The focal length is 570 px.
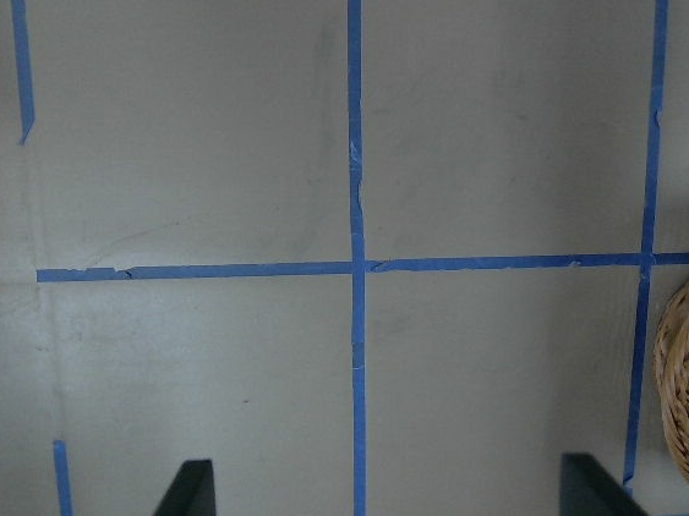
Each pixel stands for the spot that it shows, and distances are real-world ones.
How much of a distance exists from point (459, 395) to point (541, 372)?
7.1 cm

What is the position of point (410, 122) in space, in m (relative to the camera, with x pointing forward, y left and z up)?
(0.436, -0.050, 0.103)

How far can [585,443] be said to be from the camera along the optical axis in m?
0.489

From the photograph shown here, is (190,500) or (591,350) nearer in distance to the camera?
(190,500)

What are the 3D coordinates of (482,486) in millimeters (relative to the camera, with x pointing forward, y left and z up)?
(489, -119, -197)

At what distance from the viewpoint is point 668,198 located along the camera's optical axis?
1.503ft

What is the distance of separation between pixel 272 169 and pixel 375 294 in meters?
0.127

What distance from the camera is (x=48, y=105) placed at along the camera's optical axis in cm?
41.8

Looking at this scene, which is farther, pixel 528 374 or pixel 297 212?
pixel 528 374

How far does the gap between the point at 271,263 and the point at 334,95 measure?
13.7cm

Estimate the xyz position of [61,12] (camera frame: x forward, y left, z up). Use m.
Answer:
(0.408, 0.203, 0.176)

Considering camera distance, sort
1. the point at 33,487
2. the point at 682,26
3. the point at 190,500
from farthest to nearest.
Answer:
the point at 33,487, the point at 682,26, the point at 190,500

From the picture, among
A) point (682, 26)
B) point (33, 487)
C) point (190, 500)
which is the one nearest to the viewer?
point (190, 500)

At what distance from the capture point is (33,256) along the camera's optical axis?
0.435 meters

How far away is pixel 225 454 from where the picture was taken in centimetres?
47.0

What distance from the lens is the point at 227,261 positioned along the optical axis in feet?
1.457

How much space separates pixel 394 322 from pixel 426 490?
0.503 ft

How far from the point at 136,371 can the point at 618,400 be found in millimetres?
402

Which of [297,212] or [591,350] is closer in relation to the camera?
[297,212]

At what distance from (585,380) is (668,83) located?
0.247m

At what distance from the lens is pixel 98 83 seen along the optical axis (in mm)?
417

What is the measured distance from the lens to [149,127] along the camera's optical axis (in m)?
0.425

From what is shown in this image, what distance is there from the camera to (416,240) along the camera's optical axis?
451 mm
